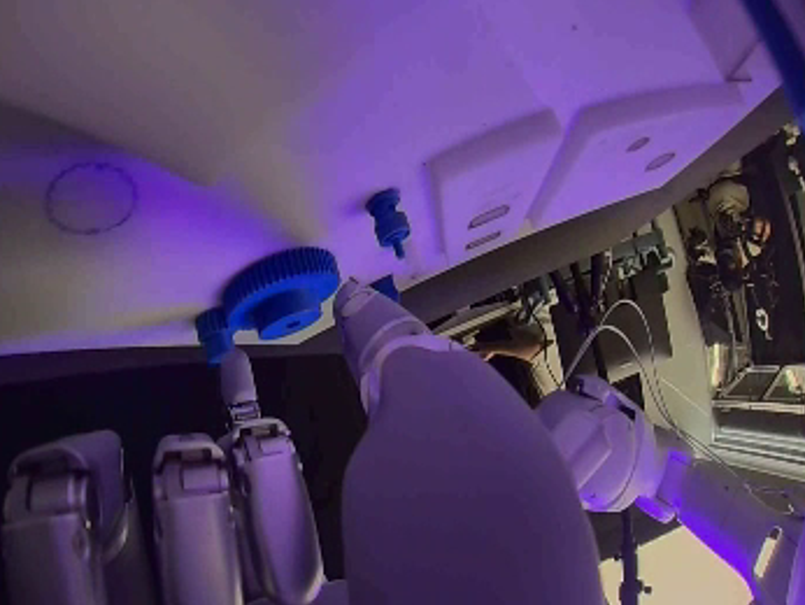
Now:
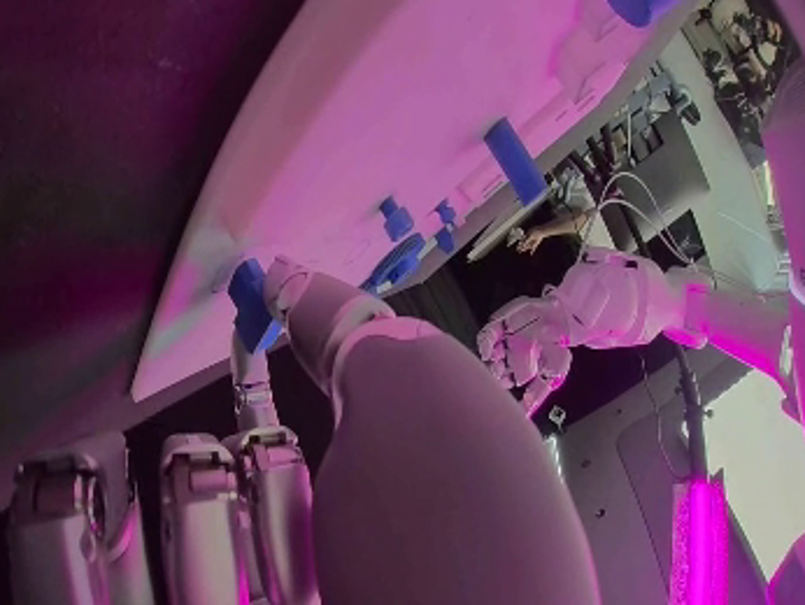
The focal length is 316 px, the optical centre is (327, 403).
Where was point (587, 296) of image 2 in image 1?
[586, 442]
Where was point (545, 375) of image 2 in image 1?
hidden
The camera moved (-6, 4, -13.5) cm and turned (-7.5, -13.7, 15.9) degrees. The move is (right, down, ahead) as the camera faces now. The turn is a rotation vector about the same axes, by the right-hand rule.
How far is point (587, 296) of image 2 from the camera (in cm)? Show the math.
Match in image 1: (586, 442)
Lens distortion: too large to triangulate
Depth by eye: about 28.8 cm
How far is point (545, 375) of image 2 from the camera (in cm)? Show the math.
Match in image 1: hidden, so can't triangulate
Depth by eye: about 34.1 cm
